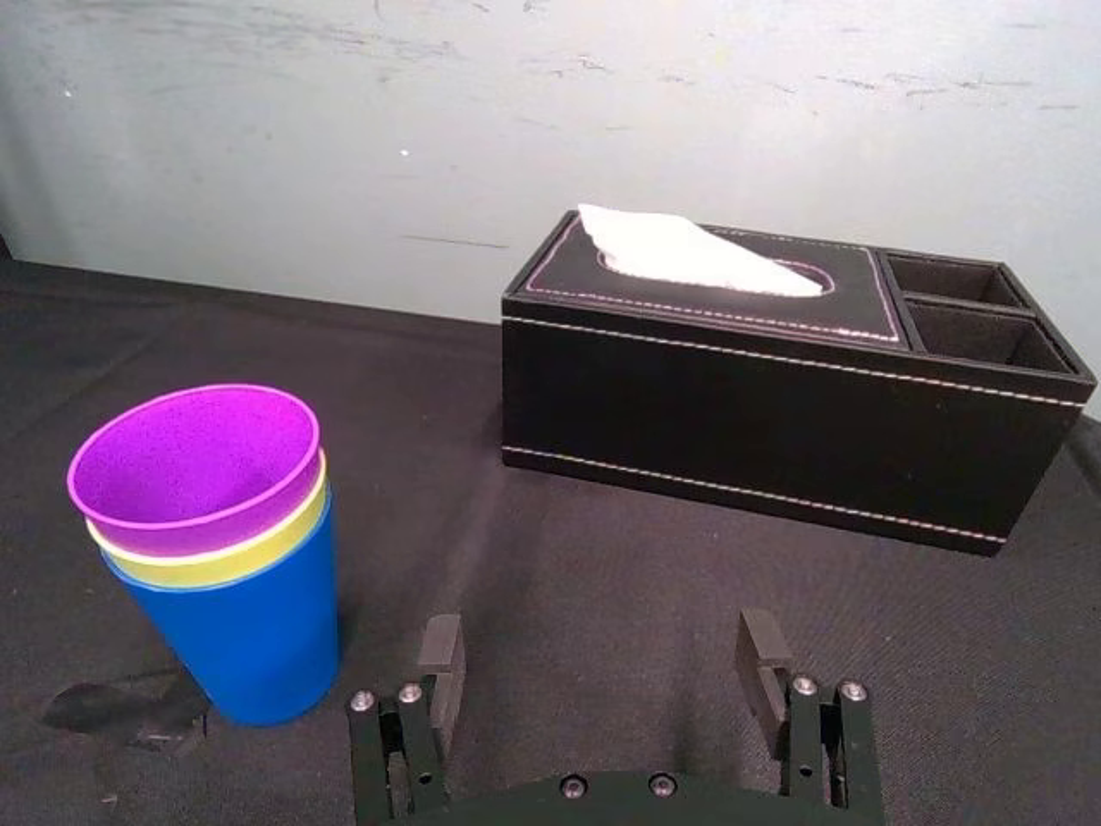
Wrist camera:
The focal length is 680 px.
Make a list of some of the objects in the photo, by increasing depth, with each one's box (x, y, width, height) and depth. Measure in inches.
- yellow plastic cup: [86, 453, 241, 136], 7.0 in
- blue plastic cup: [103, 494, 236, 232], 7.8 in
- purple plastic cup: [67, 384, 253, 172], 8.6 in
- black tissue box: [502, 212, 594, 342], 10.7 in
- white tissue: [580, 205, 242, 93], 12.7 in

